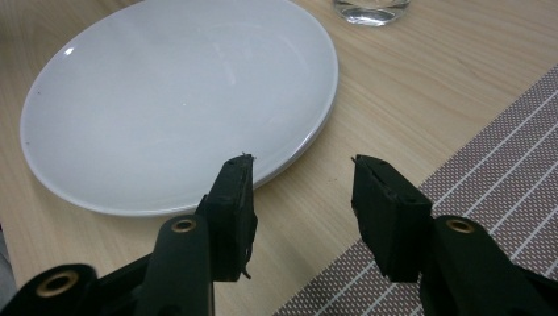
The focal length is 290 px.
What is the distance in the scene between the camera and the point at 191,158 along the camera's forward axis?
172 millimetres

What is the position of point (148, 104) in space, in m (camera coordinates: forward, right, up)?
(0.200, -0.091, 0.037)

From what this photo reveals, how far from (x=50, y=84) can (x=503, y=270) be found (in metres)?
0.25

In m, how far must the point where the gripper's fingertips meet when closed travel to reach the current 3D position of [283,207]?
0.05

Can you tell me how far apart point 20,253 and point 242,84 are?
0.530ft

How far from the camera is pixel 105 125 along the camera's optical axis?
189 millimetres

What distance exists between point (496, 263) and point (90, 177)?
17.9cm

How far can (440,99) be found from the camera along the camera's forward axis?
0.19 meters

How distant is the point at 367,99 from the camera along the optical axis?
0.19m

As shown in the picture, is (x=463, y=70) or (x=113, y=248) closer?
(x=113, y=248)

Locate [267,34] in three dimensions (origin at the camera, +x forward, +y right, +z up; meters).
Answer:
(0.221, -0.008, 0.095)

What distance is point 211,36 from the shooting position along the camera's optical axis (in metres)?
0.23

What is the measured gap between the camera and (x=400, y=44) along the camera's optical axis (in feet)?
0.72

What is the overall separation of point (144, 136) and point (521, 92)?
0.812 ft

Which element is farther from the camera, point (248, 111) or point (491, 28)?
point (491, 28)

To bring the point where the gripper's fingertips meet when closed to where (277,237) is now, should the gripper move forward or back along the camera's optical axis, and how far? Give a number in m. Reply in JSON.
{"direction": "forward", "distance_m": 0.035}

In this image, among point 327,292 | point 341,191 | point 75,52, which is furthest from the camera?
point 75,52

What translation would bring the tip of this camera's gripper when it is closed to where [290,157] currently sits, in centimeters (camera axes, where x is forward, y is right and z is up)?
(3.1, -0.3, 0.7)

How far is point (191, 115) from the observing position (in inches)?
7.57

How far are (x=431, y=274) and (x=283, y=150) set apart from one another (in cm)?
9.4

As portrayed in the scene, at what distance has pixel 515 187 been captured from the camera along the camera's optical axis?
15.1cm

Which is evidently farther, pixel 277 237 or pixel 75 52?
pixel 75 52

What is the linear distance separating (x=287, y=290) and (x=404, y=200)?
0.282ft

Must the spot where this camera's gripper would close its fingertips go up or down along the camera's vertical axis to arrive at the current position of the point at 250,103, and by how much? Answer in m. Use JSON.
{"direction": "up", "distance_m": 0.043}

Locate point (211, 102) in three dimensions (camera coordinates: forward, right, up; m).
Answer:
(0.197, -0.046, 0.038)

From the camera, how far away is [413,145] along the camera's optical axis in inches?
6.71

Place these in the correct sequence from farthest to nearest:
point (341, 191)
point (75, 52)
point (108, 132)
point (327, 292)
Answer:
point (75, 52), point (108, 132), point (341, 191), point (327, 292)
